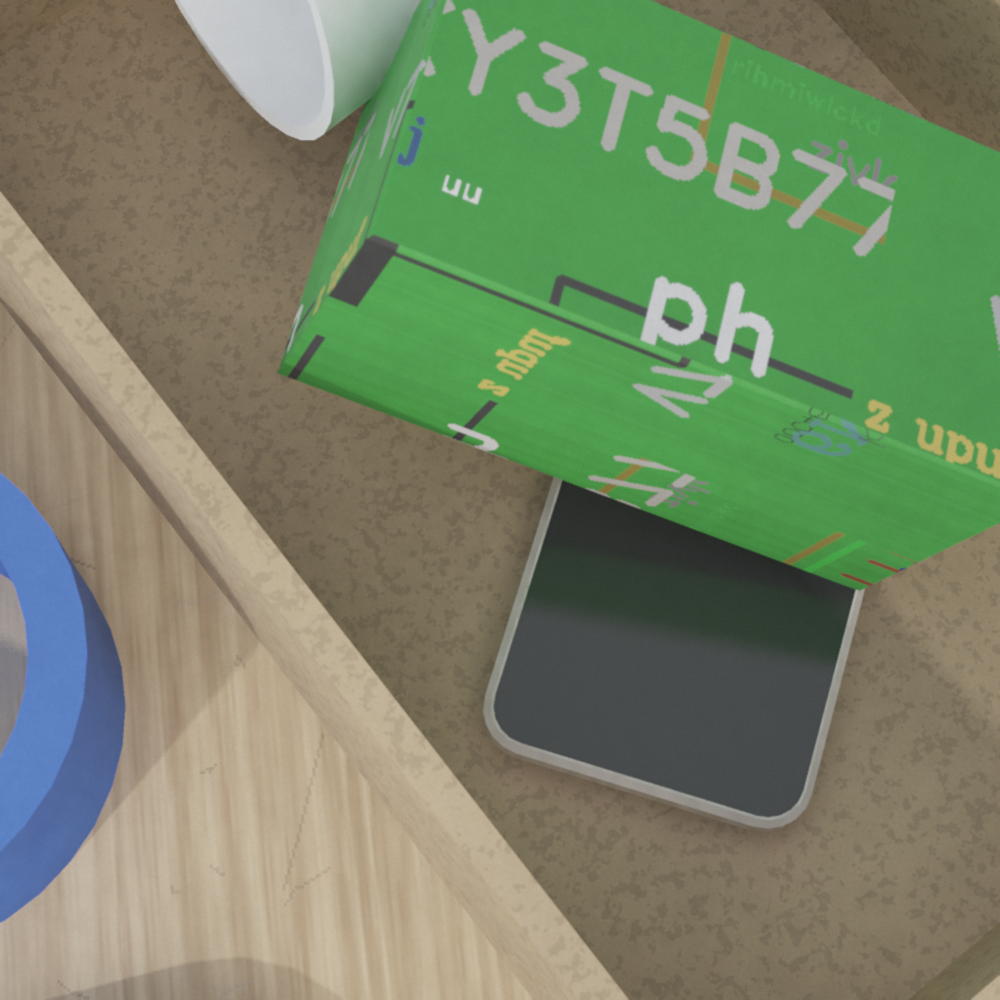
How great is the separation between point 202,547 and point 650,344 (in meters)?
0.110

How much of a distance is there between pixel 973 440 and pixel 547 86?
9.7 centimetres

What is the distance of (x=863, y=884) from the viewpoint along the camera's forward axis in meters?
0.408

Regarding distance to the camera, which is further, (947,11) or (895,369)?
(947,11)

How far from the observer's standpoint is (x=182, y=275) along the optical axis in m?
0.444

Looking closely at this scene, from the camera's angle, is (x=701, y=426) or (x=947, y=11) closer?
(x=701, y=426)

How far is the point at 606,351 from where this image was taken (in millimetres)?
341

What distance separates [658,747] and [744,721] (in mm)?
19

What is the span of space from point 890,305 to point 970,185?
0.104 feet

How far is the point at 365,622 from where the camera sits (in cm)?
42.2

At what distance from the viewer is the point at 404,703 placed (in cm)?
41.7

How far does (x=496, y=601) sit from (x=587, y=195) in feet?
0.368

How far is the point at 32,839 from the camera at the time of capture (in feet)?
1.222

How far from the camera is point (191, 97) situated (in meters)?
0.458

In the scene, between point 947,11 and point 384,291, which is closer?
point 384,291

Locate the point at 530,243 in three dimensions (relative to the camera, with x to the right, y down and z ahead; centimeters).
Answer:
(0.5, -4.3, 33.4)

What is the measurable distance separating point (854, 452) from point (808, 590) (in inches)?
2.75

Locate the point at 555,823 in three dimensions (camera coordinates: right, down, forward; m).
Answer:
(0.011, 0.066, 0.410)

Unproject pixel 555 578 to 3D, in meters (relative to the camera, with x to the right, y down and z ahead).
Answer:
(0.012, 0.016, 0.417)

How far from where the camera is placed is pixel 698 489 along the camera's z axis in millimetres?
386

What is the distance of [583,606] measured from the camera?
1.363 feet
